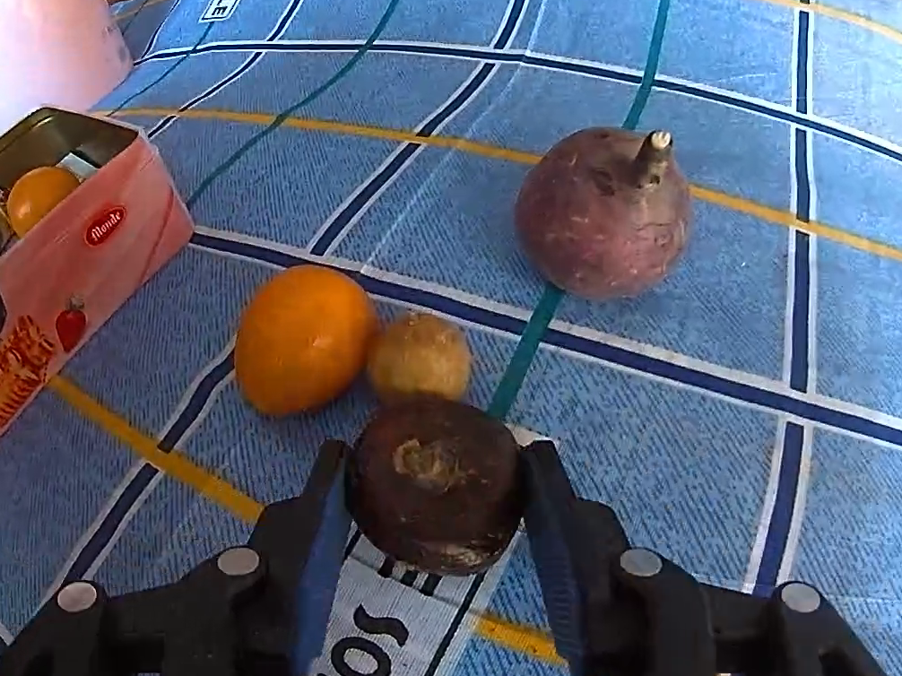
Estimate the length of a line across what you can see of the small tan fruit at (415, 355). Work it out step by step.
Physical size ≈ 2.5 cm
Edges: (367, 356), (471, 355)
Size in the image = sqrt((471 - 367)^2 + (356 - 355)^2) = 104 px
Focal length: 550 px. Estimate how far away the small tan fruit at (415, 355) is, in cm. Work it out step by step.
Depth = focal length * physical size / size in the image = 550 * 2.5 / 104 = 13.2 cm
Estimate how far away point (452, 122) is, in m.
0.229
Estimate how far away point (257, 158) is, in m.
0.229
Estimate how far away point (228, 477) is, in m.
0.132
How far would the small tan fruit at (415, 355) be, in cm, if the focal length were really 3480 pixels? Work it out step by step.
Depth = focal length * physical size / size in the image = 3480 * 2.5 / 104 = 83.7 cm
